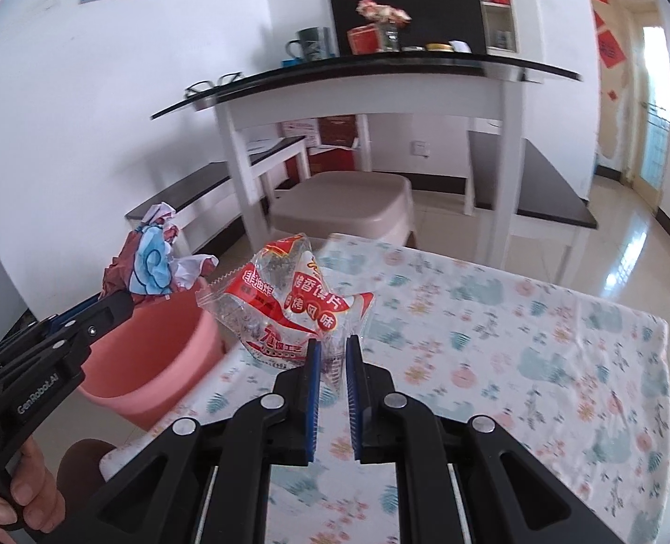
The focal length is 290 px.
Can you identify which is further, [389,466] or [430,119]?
[430,119]

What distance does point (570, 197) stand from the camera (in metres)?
0.535

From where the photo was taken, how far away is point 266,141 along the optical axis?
1.394 meters

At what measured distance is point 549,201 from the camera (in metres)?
0.526

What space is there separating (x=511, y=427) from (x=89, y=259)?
1.171 meters

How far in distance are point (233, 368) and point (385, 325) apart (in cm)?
16.1

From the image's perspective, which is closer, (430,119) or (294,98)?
(294,98)

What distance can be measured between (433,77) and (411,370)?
1.446 ft

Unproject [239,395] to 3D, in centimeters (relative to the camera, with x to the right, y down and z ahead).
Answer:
(-9.0, 11.6, 24.4)

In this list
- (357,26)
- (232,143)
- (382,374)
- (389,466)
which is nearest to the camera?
(382,374)

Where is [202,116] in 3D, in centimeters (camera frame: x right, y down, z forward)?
(-61.5, -72.8, 109.9)

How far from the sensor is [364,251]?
1.272ft

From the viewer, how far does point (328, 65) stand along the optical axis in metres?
0.302

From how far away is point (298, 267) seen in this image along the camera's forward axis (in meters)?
0.141

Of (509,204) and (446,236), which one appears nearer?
(509,204)

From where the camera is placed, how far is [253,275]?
5.49 inches

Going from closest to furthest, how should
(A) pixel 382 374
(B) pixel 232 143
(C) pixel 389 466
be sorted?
(A) pixel 382 374 < (C) pixel 389 466 < (B) pixel 232 143

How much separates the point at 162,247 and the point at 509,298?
33.3cm

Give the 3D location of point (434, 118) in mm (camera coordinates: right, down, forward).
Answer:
(569, -877, 1411)

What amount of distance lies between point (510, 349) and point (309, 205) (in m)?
0.462

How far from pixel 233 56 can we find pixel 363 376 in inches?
65.84

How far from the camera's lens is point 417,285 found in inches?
13.08

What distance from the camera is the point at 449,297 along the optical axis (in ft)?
1.015
